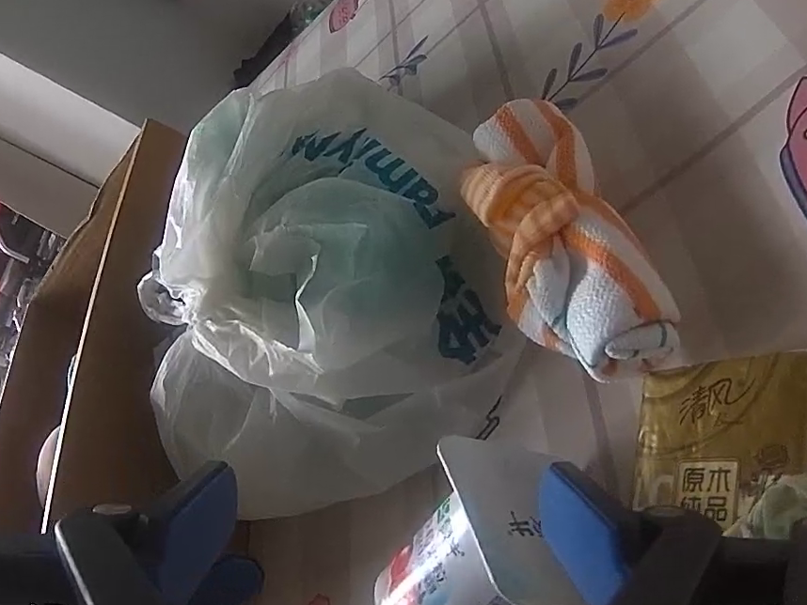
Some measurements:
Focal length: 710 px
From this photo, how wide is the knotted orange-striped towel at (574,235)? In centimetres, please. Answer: 5 centimetres
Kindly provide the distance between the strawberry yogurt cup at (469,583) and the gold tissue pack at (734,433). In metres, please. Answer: 0.08 metres
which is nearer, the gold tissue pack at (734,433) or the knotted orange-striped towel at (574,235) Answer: the gold tissue pack
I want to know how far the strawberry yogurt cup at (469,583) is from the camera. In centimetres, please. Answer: 19 centimetres
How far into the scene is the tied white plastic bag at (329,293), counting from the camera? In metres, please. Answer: 0.28 metres
